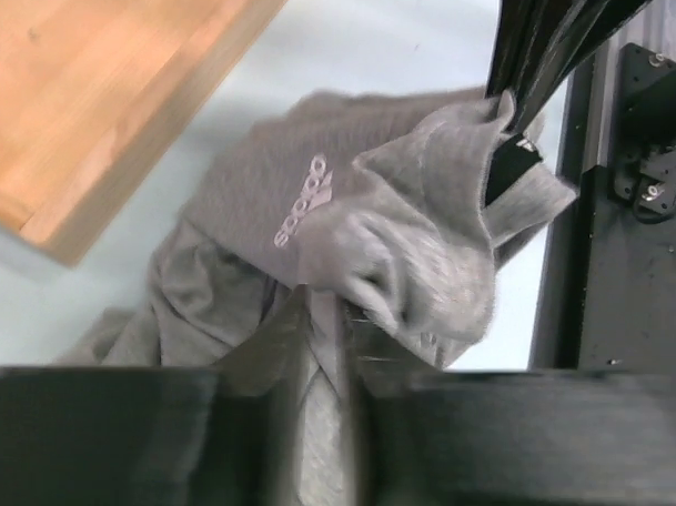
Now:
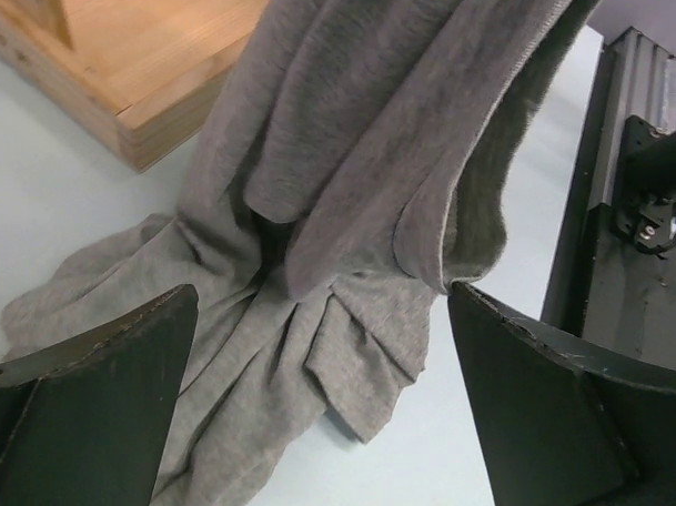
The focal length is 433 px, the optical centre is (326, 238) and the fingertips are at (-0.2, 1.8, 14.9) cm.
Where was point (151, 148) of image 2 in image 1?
[74, 243]
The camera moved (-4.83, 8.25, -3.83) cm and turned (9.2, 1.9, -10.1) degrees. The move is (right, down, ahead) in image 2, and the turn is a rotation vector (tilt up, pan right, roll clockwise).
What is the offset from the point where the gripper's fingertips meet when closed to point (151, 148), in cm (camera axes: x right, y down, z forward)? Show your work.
In image 1: (74, 243)
Lens distortion: small
Without the rotation = (74, 243) rotated by (-9.2, -1.9, 10.1) degrees = (50, 267)
Disparity in y = 267 - 148 = 119 px
Pixels from centre = 267 - 238 = 29 px
Depth = (focal length * move down - pixels from centre * move ahead) / disparity = (433 * 8.25 - 29 * (-3.83)) / 119 = (3572.25 - (-111.07)) / 119 = 3683.32 / 119 = 31.0 cm
Right of the camera = (x - centre x) * depth / focal length = (151 - 326) * 31.0 / 433 = -12.5 cm
Down from the camera = (y - centre y) * depth / focal length = (148 - 238) * 31.0 / 433 = -6.4 cm
From the fingertips = (right, down, depth) - fingertips = (-12.5, -6.4, 31.0) - (-0.2, 1.8, 14.9) = (-12.3, -8.2, 16.1) cm
If I closed now, would that point be between the fingertips? no
